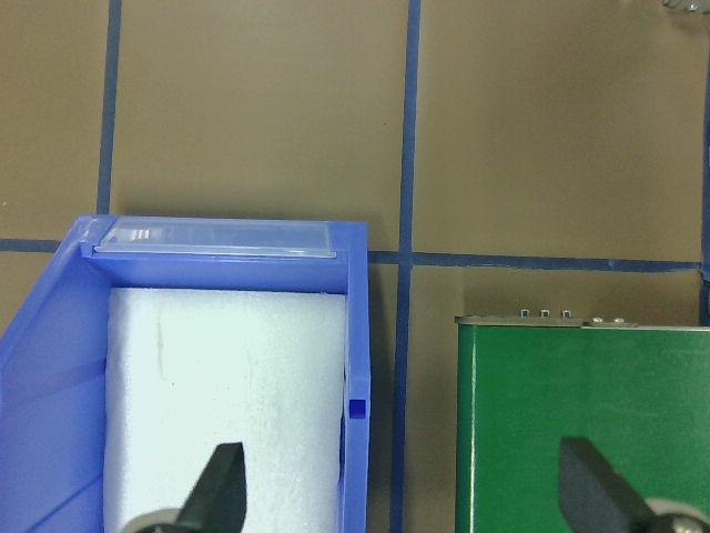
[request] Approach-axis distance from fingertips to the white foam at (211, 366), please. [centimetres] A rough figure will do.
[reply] Something like 21 cm.
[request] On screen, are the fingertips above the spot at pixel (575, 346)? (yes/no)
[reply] No.
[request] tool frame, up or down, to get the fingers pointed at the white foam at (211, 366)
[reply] Move the gripper down.
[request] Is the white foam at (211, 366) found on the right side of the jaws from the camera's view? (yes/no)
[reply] no
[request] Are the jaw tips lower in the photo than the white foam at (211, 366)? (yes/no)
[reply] Yes.
